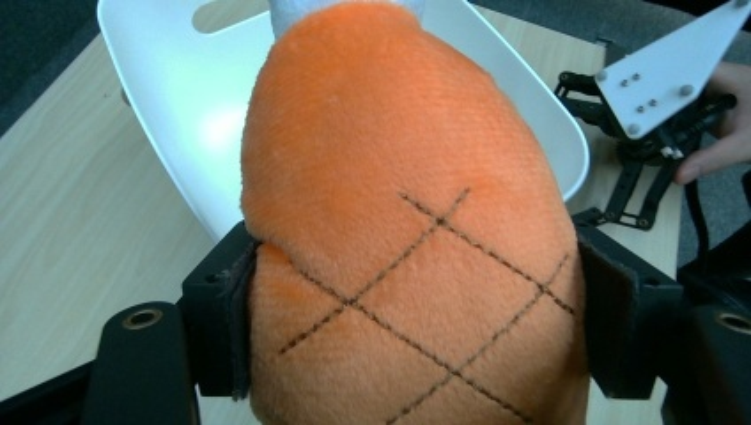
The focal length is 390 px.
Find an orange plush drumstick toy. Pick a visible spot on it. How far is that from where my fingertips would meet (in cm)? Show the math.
Where the fingertips would meet: pixel (408, 238), depth ≈ 11.4 cm
Orange plush drumstick toy: pixel (399, 231), depth ≈ 5.9 cm
Forward = object depth - fingertip depth = 5.9 - 11.4 = -5.5 cm
Right of the fingertips ≈ -0.6 cm
Down from the fingertips ≈ -0.5 cm
Distance = √(forward² + right² + down²) = √((-5.5)² + (-0.6)² + (-0.5)²) = 5.6 cm
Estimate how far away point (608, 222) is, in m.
0.297
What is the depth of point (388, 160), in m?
0.060
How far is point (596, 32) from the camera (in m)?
1.366
